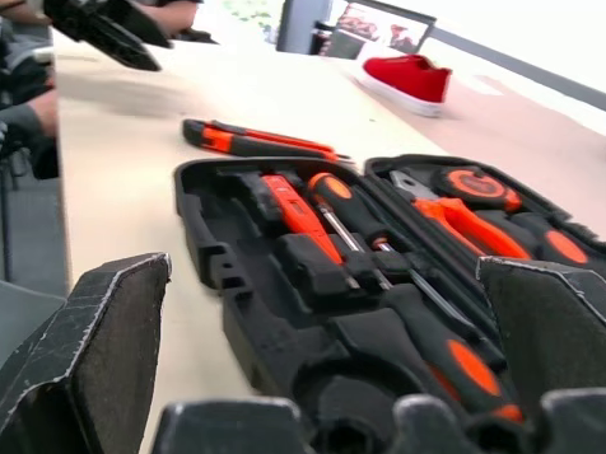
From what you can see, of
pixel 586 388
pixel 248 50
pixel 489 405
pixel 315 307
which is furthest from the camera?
pixel 248 50

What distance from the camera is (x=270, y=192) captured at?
1.127ft

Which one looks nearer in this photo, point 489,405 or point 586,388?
point 586,388

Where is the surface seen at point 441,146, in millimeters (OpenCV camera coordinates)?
(159, -92, 589)

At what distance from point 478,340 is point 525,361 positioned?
0.608 ft

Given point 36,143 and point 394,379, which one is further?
point 36,143

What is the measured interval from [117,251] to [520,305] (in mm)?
253

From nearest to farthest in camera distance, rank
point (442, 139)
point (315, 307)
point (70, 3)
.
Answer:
1. point (315, 307)
2. point (70, 3)
3. point (442, 139)

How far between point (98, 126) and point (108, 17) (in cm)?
10.7

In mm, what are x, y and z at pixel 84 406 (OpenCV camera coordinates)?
(-26, 22, 58)

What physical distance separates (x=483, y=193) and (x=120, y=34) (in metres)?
0.349

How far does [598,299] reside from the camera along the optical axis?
0.070 meters

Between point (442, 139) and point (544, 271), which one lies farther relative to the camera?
point (442, 139)

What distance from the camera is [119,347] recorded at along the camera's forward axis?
0.231ft

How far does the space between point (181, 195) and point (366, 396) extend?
0.166 meters

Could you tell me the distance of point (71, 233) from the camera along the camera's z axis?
0.984 feet

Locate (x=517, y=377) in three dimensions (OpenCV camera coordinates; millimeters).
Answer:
(38, 27, 88)

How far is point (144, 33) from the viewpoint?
0.494m

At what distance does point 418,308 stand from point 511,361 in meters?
0.173

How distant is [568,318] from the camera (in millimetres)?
72

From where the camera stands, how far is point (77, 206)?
1.069 feet

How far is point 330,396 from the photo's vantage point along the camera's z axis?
0.690 ft

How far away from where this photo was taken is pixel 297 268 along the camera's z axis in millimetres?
283
